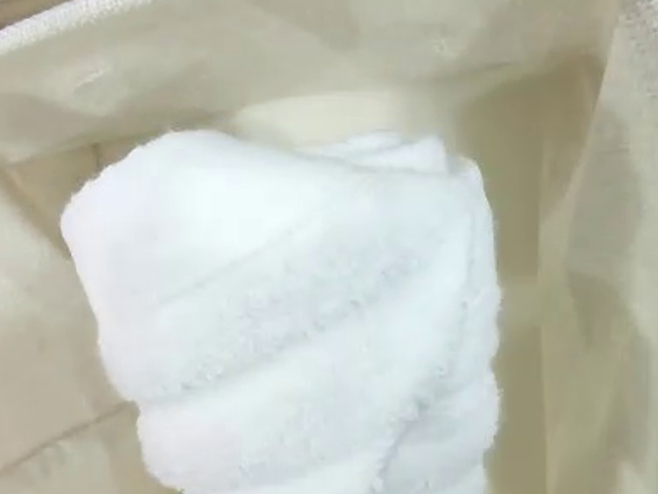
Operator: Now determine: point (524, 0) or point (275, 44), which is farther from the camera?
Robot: My answer is point (275, 44).
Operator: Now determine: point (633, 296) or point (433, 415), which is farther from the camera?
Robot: My answer is point (633, 296).
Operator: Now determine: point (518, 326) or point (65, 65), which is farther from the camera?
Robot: My answer is point (518, 326).
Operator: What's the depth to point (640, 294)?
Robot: Point (640, 294) sits about 137 millimeters away.
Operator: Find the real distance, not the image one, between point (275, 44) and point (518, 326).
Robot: Close to 150 millimeters.
